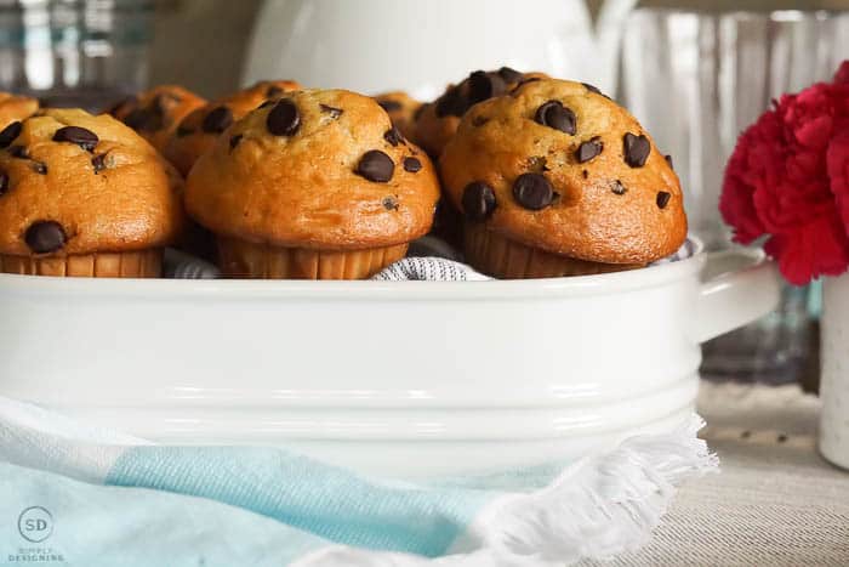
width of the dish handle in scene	35 mm.
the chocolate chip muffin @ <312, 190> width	74 mm.
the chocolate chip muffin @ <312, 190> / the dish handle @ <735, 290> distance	151 mm.
